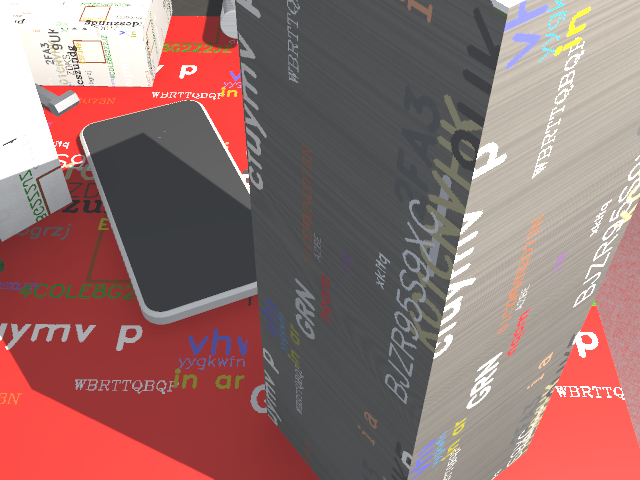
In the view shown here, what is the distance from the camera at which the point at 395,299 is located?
172 mm

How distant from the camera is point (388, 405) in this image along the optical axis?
20.2 cm

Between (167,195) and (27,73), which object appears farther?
(167,195)

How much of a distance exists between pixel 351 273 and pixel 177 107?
27.2 cm

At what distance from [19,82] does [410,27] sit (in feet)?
0.821

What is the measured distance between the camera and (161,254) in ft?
1.152

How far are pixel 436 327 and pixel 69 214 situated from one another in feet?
0.876

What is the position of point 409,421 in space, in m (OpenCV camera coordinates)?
(0.023, 0.047, 0.195)

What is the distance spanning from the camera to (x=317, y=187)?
17.8 cm

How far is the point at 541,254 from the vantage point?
173 mm

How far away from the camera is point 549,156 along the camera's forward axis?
0.144 m

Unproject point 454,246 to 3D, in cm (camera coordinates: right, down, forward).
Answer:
(2.6, 0.1, 14.3)

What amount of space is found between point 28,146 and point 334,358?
205mm

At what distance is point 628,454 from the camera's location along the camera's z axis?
0.965 feet

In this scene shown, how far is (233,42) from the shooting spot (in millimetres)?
488

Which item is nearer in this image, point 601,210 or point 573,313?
point 601,210

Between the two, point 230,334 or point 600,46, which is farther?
point 230,334

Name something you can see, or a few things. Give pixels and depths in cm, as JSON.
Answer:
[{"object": "phone", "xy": [174, 209], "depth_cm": 37.2}]
